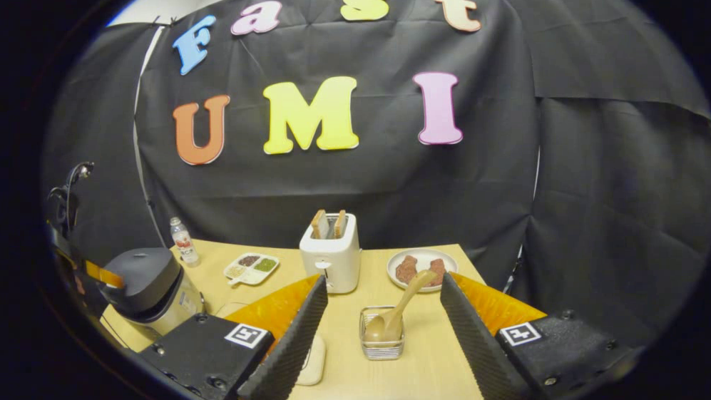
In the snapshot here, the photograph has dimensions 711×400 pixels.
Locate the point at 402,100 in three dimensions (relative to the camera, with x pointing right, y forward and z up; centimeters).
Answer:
(16.1, 72.1, 40.0)

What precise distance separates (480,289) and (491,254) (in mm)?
928

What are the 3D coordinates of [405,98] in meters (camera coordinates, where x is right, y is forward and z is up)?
(0.171, 0.718, 0.409)

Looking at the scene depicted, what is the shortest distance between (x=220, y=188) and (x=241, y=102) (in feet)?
1.294

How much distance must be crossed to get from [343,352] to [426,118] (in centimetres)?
80.4

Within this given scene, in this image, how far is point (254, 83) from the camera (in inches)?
28.17

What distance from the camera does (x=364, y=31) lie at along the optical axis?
65.1 centimetres

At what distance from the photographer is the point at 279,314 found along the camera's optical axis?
9.7cm

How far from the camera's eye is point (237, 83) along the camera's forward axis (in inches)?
27.85

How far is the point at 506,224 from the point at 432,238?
34.0 centimetres

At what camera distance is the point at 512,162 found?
2.394 feet

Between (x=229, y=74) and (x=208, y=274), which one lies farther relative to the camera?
(x=229, y=74)

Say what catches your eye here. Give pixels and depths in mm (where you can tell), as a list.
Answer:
- wooden spoon (413, 287): 333 mm
- rice cooker (147, 289)
- chopstick holder (381, 346): 299 mm

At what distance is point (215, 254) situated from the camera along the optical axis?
27.85 inches

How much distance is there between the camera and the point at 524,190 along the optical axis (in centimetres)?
75.1

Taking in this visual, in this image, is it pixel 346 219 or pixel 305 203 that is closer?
pixel 346 219

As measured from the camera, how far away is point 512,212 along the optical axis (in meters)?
0.784
